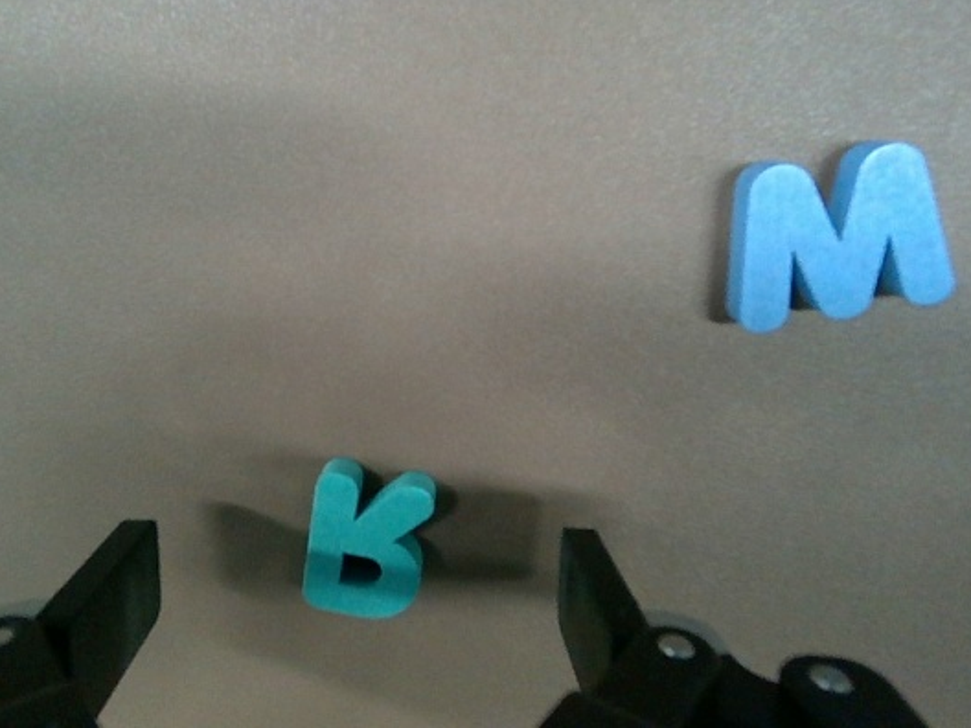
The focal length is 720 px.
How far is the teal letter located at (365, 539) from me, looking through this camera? The distance between the lens and the teal letter located at (365, 539) is 150 mm.
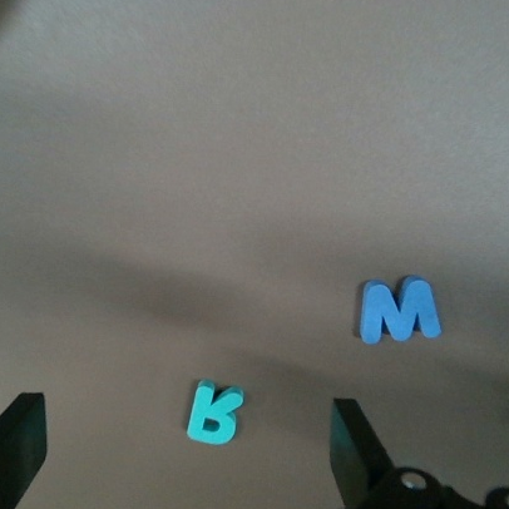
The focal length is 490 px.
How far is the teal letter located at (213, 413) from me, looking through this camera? The distance between the lens and the teal letter located at (213, 413) is 260 mm.
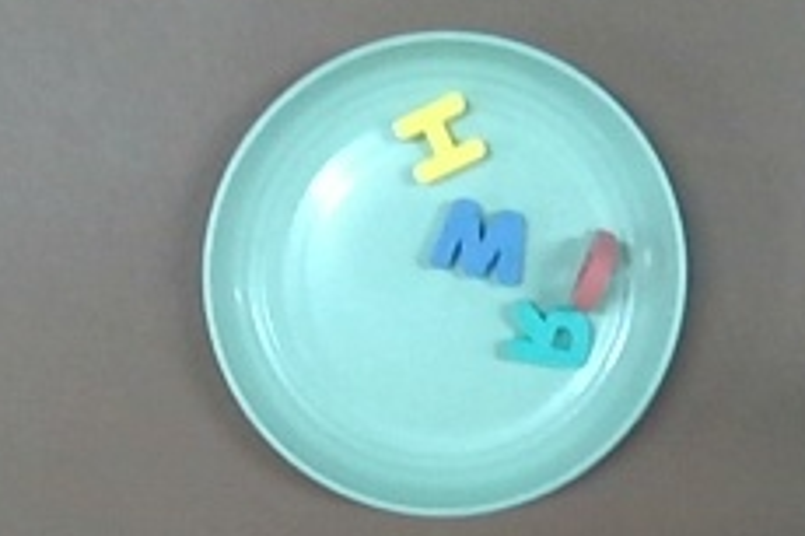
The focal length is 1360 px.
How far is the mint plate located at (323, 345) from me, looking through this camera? The distance between the lens and the mint plate located at (323, 345) is 591 mm.
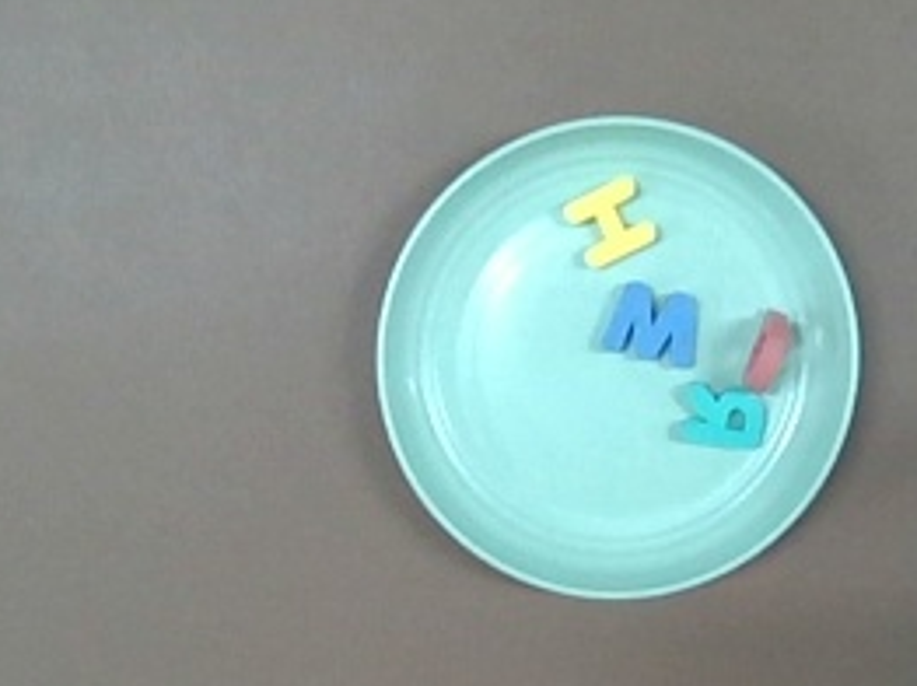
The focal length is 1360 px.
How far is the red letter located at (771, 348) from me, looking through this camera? The distance between the lens and the red letter located at (771, 348) is 578 mm.
